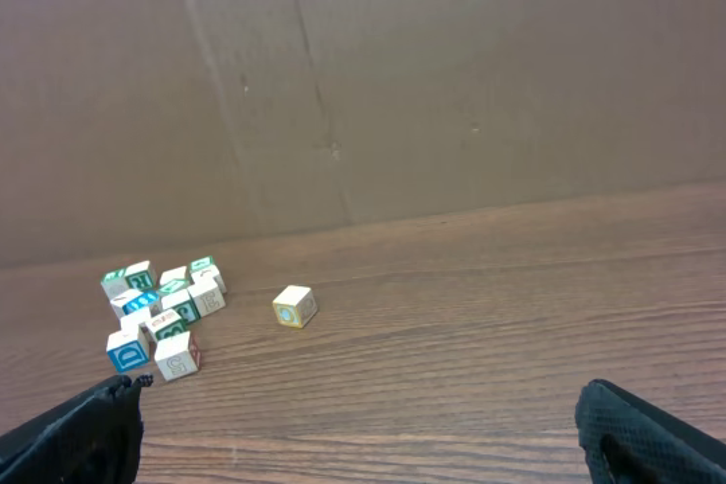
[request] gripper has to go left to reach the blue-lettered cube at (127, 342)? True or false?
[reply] True
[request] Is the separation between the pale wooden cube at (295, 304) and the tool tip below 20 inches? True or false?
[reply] True
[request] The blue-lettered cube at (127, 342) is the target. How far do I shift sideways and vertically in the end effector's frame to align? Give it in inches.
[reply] Left: 9.6 inches, down: 7.9 inches
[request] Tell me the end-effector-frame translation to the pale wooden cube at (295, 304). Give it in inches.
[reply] Left: 3.0 inches, down: 6.5 inches, forward: 11.6 inches
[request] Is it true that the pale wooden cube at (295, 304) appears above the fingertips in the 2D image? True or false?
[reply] True
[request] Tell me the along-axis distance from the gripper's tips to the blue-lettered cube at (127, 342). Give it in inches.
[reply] 10.9 inches
